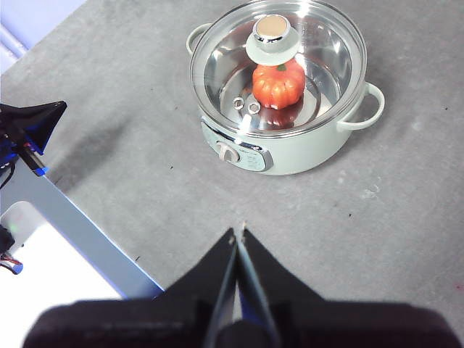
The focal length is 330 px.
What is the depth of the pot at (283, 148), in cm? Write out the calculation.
True size ≈ 23.2 cm
Opposite edges: (200, 113), (366, 54)
Size in the image = √((366 - 200)² + (113 - 54)²) = 176 px
Distance from the camera = focal length × true size / size in the image = 330 × 23.2 / 176 = 43.5 cm
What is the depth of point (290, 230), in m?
0.490
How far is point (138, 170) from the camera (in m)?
0.573
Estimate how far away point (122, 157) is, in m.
0.589
